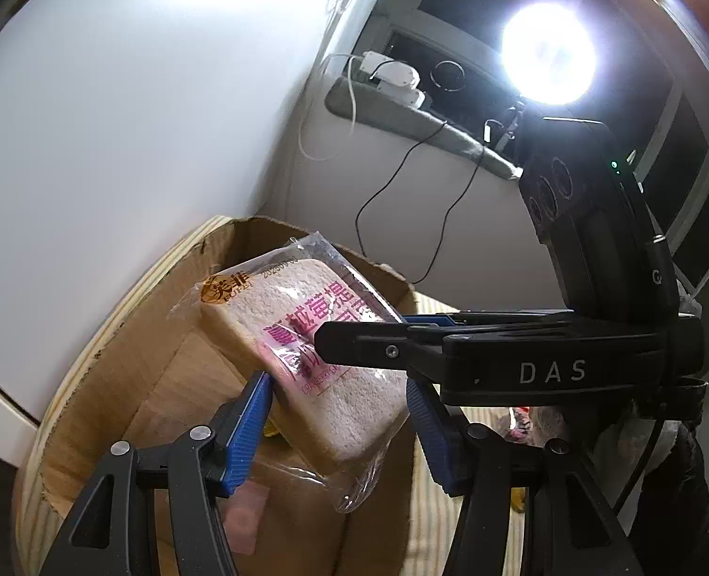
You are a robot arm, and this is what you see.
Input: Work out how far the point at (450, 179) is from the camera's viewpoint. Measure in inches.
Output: The estimated depth of the point at (450, 179) from the camera is 21.6 inches.
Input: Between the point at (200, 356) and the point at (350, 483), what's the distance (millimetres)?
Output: Measured in 3D, the distance from the point at (200, 356) to the point at (350, 483) is 140 millimetres.
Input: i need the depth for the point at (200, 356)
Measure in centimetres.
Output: From the lens, the point at (200, 356) is about 18.5 centimetres away.
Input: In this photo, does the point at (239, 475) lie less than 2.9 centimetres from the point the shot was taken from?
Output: Nope.
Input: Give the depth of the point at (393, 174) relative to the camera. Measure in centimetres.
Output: The point at (393, 174) lies at roughly 55.2 centimetres from the camera.
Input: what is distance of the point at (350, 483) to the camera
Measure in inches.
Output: The point at (350, 483) is at a depth of 4.3 inches.
